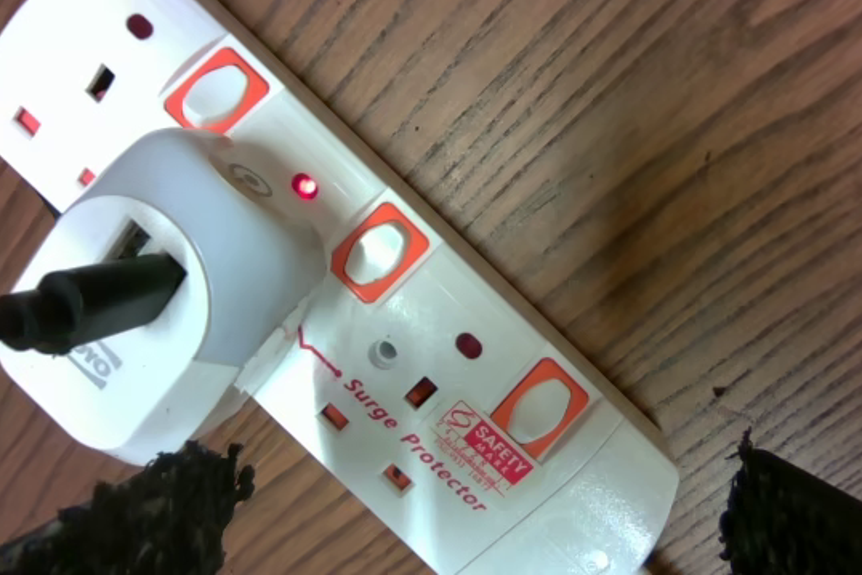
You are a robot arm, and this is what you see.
the rounded white adapter approach depth from the gripper tips (mm): 10
TCP correction for the rounded white adapter (mm): left 66, up 12
